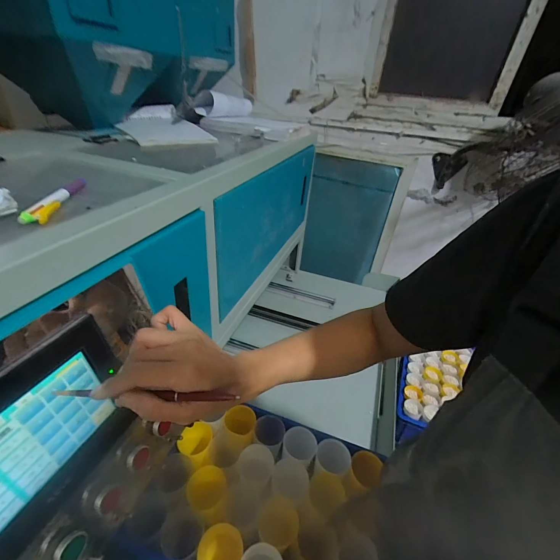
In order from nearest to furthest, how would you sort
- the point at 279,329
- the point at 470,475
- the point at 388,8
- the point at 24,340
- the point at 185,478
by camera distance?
the point at 470,475 < the point at 24,340 < the point at 185,478 < the point at 279,329 < the point at 388,8

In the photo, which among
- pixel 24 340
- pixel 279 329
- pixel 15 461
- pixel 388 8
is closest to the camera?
pixel 15 461

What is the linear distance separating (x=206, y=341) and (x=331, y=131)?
50.80 inches

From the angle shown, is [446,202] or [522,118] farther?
[446,202]

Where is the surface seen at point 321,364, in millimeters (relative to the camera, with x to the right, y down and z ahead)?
(50, 101, 347)

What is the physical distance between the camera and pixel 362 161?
1323 millimetres

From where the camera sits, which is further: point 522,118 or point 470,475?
point 522,118

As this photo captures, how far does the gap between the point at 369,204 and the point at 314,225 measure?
27.4 centimetres

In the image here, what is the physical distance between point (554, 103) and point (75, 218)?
120.6cm

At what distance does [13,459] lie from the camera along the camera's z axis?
23.6cm

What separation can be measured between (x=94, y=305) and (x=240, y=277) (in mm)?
321

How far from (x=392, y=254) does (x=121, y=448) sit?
1.371 m

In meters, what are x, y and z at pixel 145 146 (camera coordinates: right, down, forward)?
(-0.294, -0.291, 0.635)

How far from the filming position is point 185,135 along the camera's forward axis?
0.762 meters

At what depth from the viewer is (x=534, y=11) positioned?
1.042m

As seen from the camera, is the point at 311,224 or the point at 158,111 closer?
the point at 158,111

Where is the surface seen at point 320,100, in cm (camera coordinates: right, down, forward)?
(17.8, -79.5, 128.8)

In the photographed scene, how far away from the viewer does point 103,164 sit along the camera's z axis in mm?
496

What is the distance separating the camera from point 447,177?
1.318 metres

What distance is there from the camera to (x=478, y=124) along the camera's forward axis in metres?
1.202

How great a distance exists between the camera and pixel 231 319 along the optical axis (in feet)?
2.283

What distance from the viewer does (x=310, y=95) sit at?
124.4 centimetres

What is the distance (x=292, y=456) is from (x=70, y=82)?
83.2 centimetres
